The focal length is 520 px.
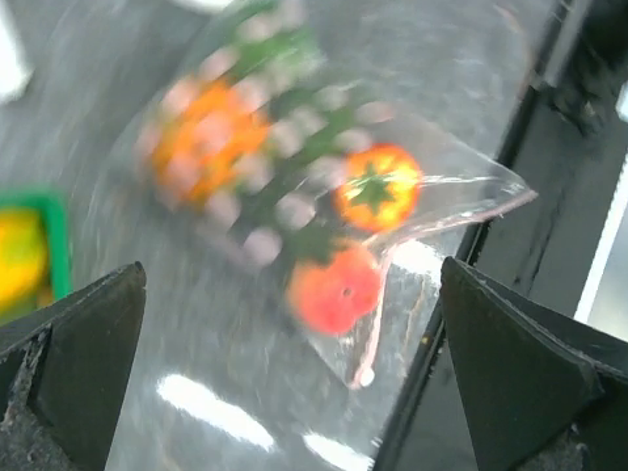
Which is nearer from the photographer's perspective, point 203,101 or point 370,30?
point 203,101

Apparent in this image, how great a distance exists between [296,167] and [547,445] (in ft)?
0.960

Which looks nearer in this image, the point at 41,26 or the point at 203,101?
the point at 203,101

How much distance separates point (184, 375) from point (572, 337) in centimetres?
40.7

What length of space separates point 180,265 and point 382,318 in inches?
7.58

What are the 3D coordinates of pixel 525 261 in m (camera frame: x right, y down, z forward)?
(0.209, 0.026, 0.518)

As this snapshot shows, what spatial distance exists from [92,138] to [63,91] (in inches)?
2.07

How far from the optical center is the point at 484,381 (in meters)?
0.116

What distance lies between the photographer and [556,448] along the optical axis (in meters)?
0.085

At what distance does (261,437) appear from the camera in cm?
45.8

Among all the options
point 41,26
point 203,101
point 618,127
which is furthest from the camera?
point 618,127

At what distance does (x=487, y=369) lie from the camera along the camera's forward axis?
0.115m

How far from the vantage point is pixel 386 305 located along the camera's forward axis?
0.490m

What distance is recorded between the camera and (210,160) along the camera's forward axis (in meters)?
0.371

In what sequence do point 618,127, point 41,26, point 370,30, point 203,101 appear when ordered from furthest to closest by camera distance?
point 618,127
point 370,30
point 41,26
point 203,101

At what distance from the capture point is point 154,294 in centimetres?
45.3

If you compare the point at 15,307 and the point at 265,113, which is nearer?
the point at 265,113

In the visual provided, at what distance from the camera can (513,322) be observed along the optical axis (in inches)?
3.95

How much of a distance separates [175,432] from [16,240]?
206mm

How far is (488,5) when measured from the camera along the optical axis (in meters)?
0.546

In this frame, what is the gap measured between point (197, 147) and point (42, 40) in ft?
0.739

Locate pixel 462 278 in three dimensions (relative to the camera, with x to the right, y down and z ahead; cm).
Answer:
(3.7, 1.1, 12.9)

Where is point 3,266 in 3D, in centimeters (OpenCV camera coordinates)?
(-23.2, 2.4, 37.5)
